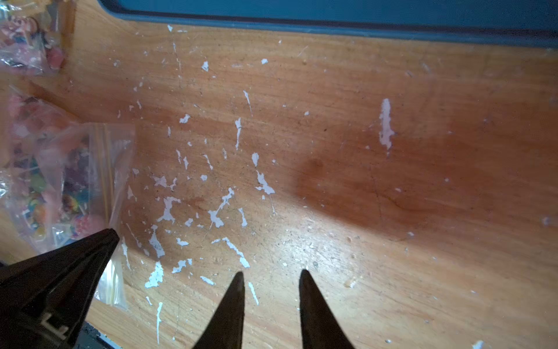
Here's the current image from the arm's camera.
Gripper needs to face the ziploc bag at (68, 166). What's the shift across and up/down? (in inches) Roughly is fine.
8 in to the left / 0 in up
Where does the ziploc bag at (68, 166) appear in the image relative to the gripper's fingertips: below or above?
Above
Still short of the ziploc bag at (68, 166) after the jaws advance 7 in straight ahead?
No
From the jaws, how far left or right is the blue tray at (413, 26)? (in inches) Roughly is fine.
3 in to the right
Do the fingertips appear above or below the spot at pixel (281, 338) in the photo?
Above
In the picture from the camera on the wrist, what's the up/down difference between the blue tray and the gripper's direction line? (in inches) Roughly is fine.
4 in up
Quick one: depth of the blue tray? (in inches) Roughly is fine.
4 in
